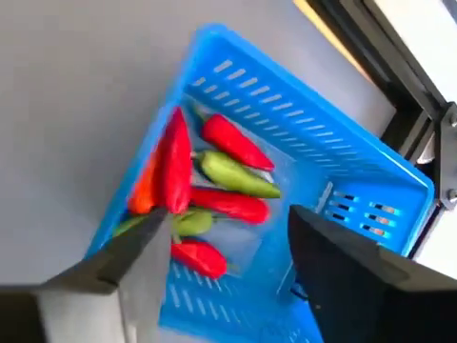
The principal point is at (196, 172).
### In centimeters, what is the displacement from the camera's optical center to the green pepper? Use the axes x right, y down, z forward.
(2.2, 0.2, 17.2)

